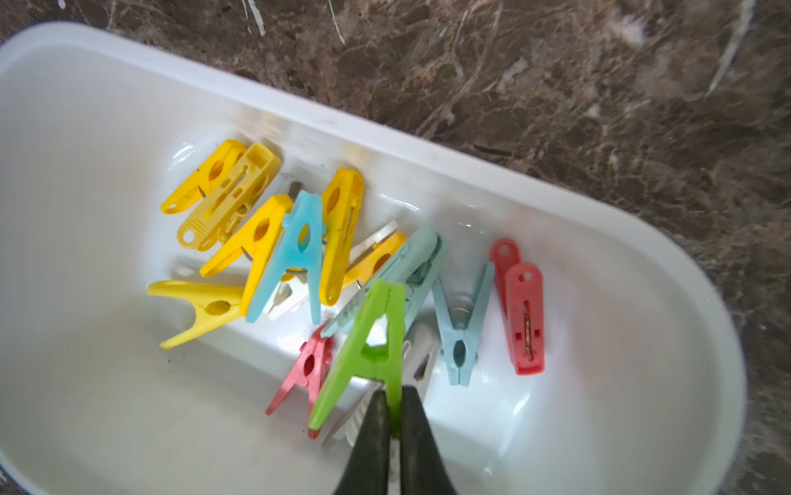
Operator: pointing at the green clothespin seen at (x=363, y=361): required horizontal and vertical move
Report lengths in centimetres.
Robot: 0.9 cm to the left, 2.4 cm up
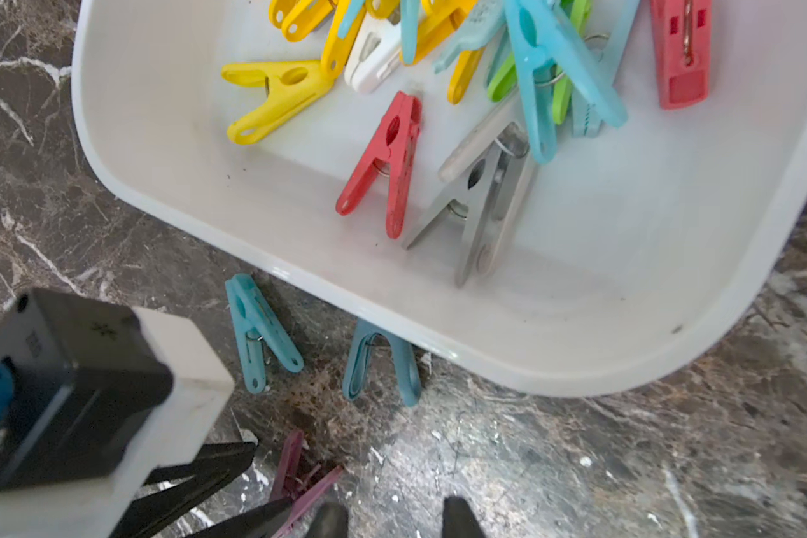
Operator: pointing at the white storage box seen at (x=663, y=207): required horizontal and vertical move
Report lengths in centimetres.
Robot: 9.7 cm to the right, 4.1 cm up
